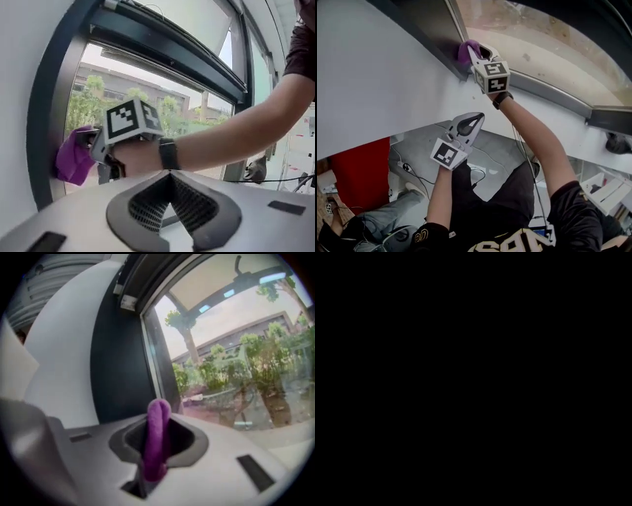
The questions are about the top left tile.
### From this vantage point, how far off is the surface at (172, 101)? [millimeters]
Its depth is about 450 mm.

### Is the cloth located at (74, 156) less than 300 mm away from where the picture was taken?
yes

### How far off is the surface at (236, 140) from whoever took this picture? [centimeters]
It's about 13.8 cm away.

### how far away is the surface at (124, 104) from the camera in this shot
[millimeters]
Around 168 mm.

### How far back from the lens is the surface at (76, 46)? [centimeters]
I'd say 20.4 cm.

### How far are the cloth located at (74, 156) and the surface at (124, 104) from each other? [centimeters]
17.3 cm

